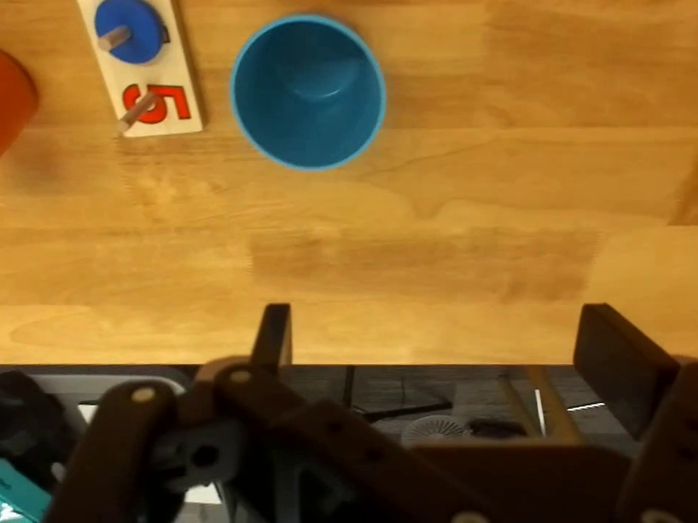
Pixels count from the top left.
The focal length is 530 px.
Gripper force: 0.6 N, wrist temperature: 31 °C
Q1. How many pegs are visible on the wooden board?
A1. Two pegs.

Q2. If I'm looking through this camera, how far away is the blue cup @ (308, 92) in centimetres? Leave out the unit.
A2. 34.6

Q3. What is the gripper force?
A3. The gripper force is 0.6 N.

Q4. How far into the scene is the number board @ (149, 71), counting from the camera in centimetres? Leave out the unit.
A4. 32.9

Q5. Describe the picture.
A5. A robot gripper is at the edge of a wooden table that holds a round container, a wooden board with pegs and part of an orange object.

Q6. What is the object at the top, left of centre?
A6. It is a round blue cup, seen from above.

Q7. Looking at this photo, what's the depth of pixel (345, 415) in centimetres? Leave out the unit.
A7. 9.3

Q8. Pixel (153, 89) is how far from the camera in centimetres? Leave out the unit.
A8. 33.6

